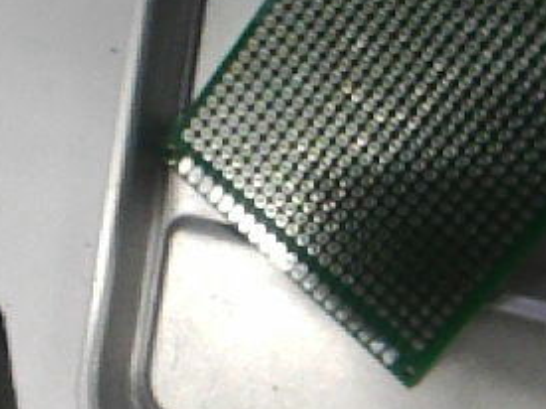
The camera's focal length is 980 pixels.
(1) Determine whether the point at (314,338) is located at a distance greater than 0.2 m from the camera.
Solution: no
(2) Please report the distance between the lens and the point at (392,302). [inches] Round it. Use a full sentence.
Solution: From the lens, the point at (392,302) is about 6 in away.
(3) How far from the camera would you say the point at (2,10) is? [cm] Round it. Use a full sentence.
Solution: Looking through the camera, the point at (2,10) is about 19 cm away.
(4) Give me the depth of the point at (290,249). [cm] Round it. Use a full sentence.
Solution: The point at (290,249) is at a depth of 17 cm.
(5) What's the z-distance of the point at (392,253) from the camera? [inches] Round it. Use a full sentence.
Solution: In camera coordinates, the point at (392,253) has a depth of 6 in.
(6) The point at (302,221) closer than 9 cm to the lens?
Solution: no
